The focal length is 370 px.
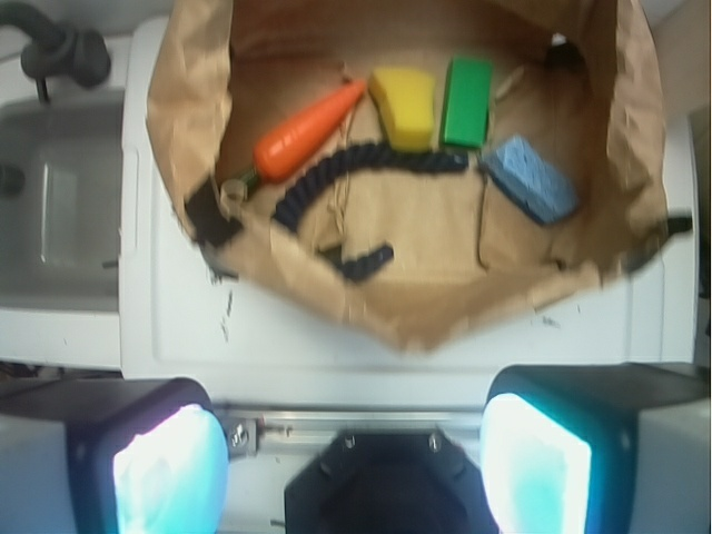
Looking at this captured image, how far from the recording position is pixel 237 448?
259 mm

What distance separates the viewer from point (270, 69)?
26.6 cm

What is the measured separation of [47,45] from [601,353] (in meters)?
0.468

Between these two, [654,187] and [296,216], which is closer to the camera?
[654,187]

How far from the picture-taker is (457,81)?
0.821 ft

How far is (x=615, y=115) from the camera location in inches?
6.38

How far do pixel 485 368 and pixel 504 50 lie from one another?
232 mm

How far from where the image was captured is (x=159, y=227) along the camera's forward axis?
0.897 ft

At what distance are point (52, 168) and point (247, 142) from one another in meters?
0.235

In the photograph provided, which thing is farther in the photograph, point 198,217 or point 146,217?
point 146,217

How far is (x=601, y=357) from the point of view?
26.2cm

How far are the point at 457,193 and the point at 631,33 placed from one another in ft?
0.445

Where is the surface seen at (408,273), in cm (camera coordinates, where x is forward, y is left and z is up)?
(26.6, -5.1, 0.0)

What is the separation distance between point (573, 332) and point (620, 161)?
14.3 centimetres

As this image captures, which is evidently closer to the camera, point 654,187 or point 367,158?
point 654,187

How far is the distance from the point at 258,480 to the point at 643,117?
341 mm

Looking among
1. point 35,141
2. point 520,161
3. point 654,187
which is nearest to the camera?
point 654,187

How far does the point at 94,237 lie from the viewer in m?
0.355

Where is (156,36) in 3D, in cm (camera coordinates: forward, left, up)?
(27.8, 14.6, 18.9)

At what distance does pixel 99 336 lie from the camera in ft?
0.956

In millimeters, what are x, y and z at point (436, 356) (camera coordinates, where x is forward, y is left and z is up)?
(266, -72, -61)

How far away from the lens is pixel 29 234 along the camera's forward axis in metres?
0.342

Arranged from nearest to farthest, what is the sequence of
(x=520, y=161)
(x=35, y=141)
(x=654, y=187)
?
(x=654, y=187) < (x=520, y=161) < (x=35, y=141)
